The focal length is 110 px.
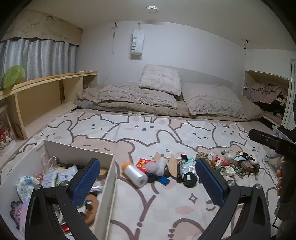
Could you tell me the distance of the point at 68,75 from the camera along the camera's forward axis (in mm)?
637

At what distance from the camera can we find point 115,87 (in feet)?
2.798

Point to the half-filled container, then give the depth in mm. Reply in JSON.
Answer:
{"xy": [77, 150], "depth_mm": 262}

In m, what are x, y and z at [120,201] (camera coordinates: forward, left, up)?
(0.249, 0.070, -0.201)

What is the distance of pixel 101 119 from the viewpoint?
2.276 feet

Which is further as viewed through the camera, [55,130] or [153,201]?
[55,130]

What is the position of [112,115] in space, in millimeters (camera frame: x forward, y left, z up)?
(761, 238, 79)

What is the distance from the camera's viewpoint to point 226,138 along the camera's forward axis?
578 mm

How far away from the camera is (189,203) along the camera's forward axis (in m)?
0.246

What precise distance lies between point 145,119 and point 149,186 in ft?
1.610

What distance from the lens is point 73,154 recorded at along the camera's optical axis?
0.877ft

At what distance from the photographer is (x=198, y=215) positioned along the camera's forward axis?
204 mm

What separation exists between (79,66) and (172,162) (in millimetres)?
1452

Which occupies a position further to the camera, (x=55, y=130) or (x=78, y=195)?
(x=55, y=130)

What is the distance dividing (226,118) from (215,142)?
0.473m

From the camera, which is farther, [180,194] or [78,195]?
[180,194]

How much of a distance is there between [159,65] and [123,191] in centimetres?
118.7

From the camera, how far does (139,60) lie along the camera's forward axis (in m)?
1.074
